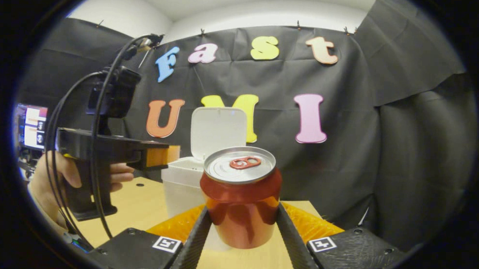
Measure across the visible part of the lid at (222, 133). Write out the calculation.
True size ≈ 19.2 cm
Edge pixels: (190, 133), (246, 133)
Size in the image = 246 − 190 = 56 px
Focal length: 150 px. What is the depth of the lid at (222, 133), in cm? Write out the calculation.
Distance from the camera = focal length × true size / size in the image = 150 × 19.2 / 56 = 51.4 cm
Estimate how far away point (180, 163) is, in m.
0.444
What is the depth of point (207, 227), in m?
0.106
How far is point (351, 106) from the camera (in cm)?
72.0
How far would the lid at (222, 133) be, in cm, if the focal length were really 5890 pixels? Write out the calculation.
Distance from the camera = focal length × true size / size in the image = 5890 × 19.2 / 56 = 2019.4 cm
